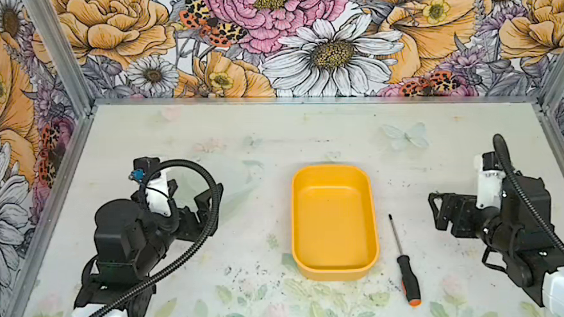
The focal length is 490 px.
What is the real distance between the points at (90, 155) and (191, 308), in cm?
46.1
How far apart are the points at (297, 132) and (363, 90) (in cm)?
22.5
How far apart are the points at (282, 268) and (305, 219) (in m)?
0.117
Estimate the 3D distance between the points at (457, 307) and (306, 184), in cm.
37.2
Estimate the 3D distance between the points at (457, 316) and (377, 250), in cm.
18.6
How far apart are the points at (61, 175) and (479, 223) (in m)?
0.933
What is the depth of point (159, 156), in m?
0.726
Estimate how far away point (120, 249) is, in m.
0.620
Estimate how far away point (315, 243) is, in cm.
97.1
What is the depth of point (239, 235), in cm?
100.2
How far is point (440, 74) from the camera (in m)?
1.231
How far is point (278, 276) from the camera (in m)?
0.935
